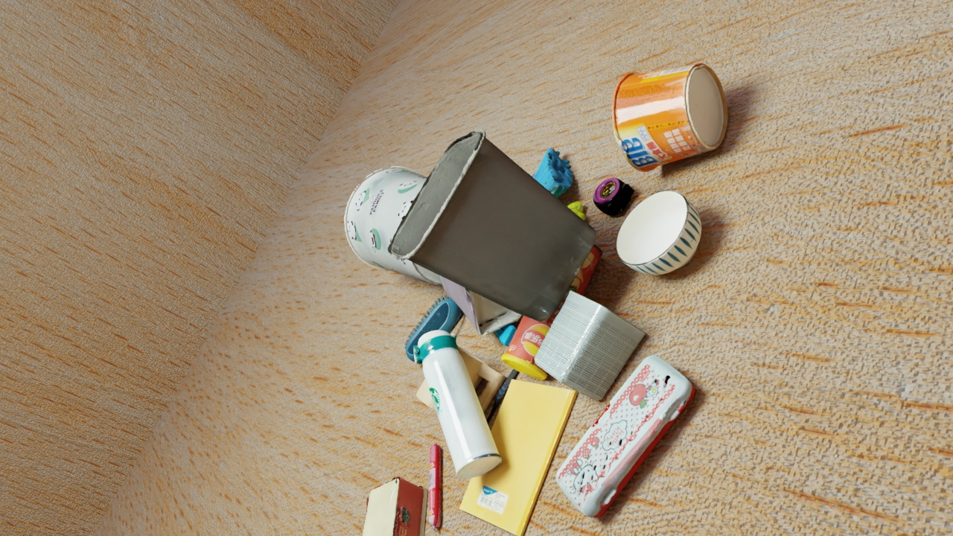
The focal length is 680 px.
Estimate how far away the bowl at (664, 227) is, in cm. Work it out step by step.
Opposite edges: (618, 232), (701, 232)
True size across the line of sight ≈ 11.2 cm
Size in the image = 701 − 618 = 83 px
Distance from the camera = focal length × true size ÷ size in the image = 680 × 11.2 ÷ 83 = 91.8 cm
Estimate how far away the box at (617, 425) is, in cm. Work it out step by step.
Opposite edges: (676, 369), (572, 503)
True size across the line of sight ≈ 20.2 cm
Size in the image = √((676 − 572)² + (503 − 369)²) = 170 px
Distance from the camera = focal length × true size ÷ size in the image = 680 × 20.2 ÷ 170 = 80.8 cm
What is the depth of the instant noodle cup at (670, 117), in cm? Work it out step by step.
Opposite edges: (613, 117), (728, 117)
True size across the line of sight ≈ 16.5 cm
Size in the image = 728 − 613 = 115 px
Distance from the camera = focal length × true size ÷ size in the image = 680 × 16.5 ÷ 115 = 97.6 cm
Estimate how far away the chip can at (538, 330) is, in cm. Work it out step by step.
Opposite edges: (594, 245), (536, 377)
True size across the line of sight ≈ 21.6 cm
Size in the image = √((594 − 536)² + (377 − 245)²) = 144 px
Distance from the camera = focal length × true size ÷ size in the image = 680 × 21.6 ÷ 144 = 102.0 cm
